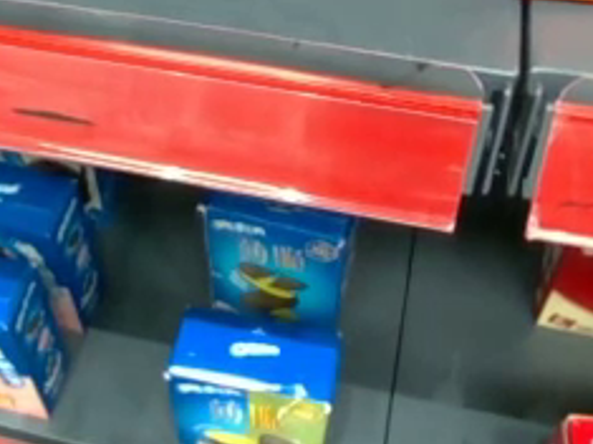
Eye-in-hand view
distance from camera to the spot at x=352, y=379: 0.62 m
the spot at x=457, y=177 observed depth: 0.25 m
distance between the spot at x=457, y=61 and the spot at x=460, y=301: 0.43 m
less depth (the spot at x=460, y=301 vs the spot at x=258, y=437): the spot at x=258, y=437
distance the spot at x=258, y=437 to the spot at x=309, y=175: 0.32 m
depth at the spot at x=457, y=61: 0.24 m
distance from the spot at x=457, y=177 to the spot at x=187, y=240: 0.44 m
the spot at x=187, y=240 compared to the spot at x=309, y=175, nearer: the spot at x=309, y=175
